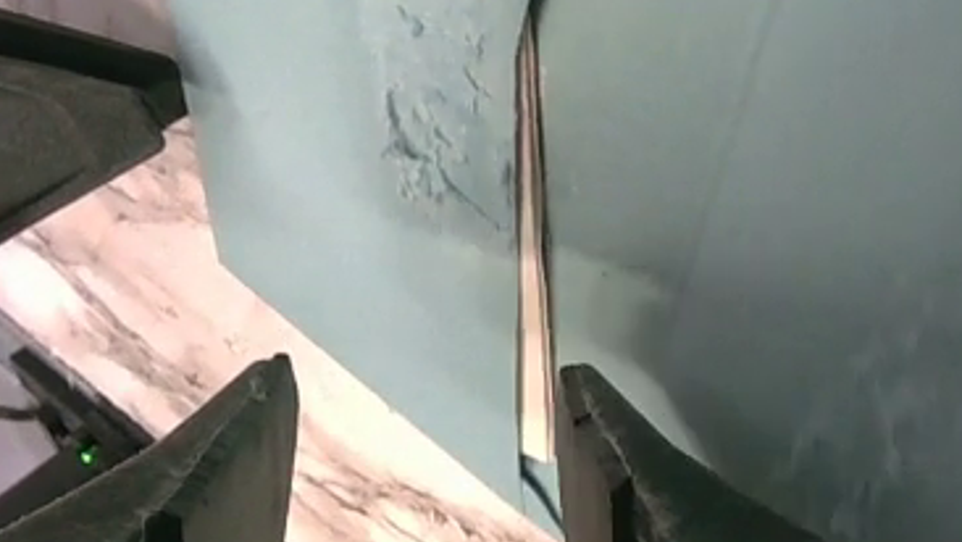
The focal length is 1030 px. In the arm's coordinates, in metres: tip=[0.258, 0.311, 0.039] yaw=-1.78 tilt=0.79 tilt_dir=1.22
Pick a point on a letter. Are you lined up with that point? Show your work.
Letter: pixel (534, 256)
Where the gripper would land if lowered vertically: (535, 297)
Error right in the picture ≈ 0.000 m
Error up in the picture ≈ 0.009 m
Picture right, in the arm's axes = (cos(yaw), sin(yaw)) = (cos(-1.78), sin(-1.78)) = (-0.208, -0.978)
Picture up, in the arm's axes = (-sin(yaw), cos(yaw)) = (0.978, -0.208)
Move = error right × picture right + error up × picture up = 0.000 × (-0.208, -0.978) + 0.009 × (0.978, -0.208) = (0.009, -0.002) m
New position = tip + move = (0.258, 0.311) + (0.009, -0.002) = (0.267, 0.309) m
Distance to move = √(0.009² + (-0.002)²) = 0.009 m
Lined up (within 0.02 m)? 0.009 < 0.02, so yes
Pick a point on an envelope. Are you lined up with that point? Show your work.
Envelope: pixel (876, 88)
Where the gripper would land if lowered vertically: (535, 297)
Error right in the picture ≈ 0.041 m
Error up in the picture ≈ 0.059 m
Picture right, in the arm's axes = (cos(yaw), sin(yaw)) = (cos(-1.78), sin(-1.78)) = (-0.208, -0.978)
Picture up, in the arm's axes = (-sin(yaw), cos(yaw)) = (0.978, -0.208)
Move = error right × picture right + error up × picture up = 0.041 × (-0.208, -0.978) + 0.059 × (0.978, -0.208) = (0.049, -0.052) m
New position = tip + move = (0.258, 0.311) + (0.049, -0.052) = (0.307, 0.259) m
Distance to move = √(0.049² + (-0.052)²) = 0.071 m
Lined up (within 0.02 m)? 0.071 ≥ 0.02, so no
